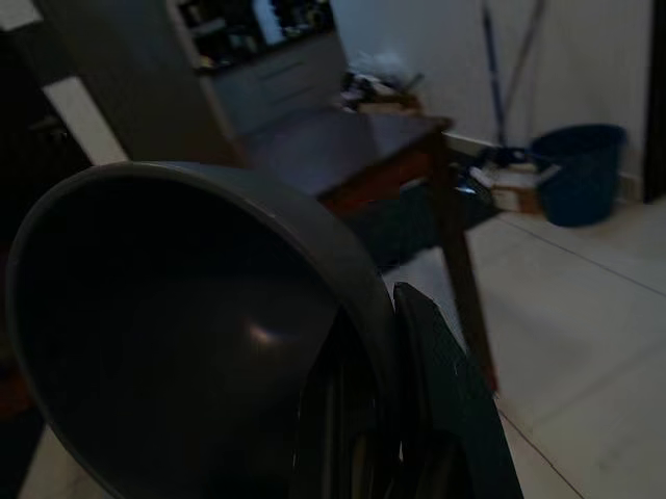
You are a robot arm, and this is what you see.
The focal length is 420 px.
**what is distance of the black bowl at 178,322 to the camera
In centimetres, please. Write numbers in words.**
thirteen centimetres

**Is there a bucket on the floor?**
Yes, a blue one.

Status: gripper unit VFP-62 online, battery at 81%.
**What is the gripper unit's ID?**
The gripper unit's ID is VFP-62.

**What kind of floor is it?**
The floor is covered in pale tiles.

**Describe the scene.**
A gripper holds a dark, round bowl-like object close to the camera in a dim room. Behind it are a wooden table, a blue bucket on a pale tiled floor and a cabinet with drawers. Some long handles lean against the wall near the bucket.

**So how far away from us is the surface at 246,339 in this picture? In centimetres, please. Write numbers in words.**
fourteen centimetres

